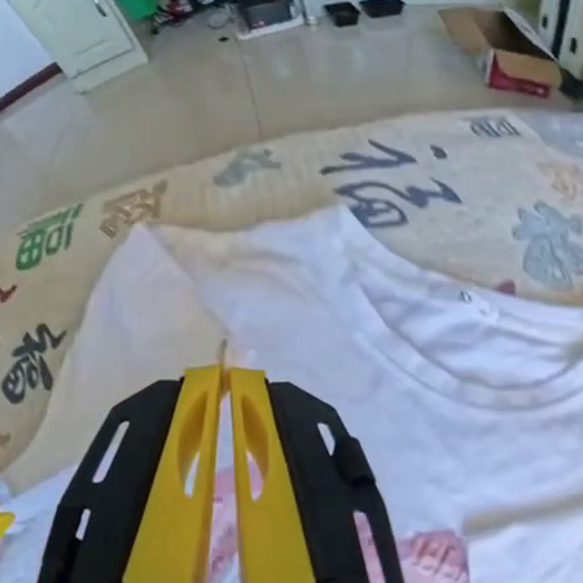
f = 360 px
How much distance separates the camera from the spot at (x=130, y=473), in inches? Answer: Maybe 2.6 in.
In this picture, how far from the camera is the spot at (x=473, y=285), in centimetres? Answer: 23.7 cm or so.
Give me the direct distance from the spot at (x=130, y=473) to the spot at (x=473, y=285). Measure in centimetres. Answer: Roughly 23.7 cm in a straight line.
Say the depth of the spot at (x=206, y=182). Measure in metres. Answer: Maybe 0.335 m.
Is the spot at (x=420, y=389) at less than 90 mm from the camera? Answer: No.
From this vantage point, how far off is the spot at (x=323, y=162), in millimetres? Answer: 316 mm or so.
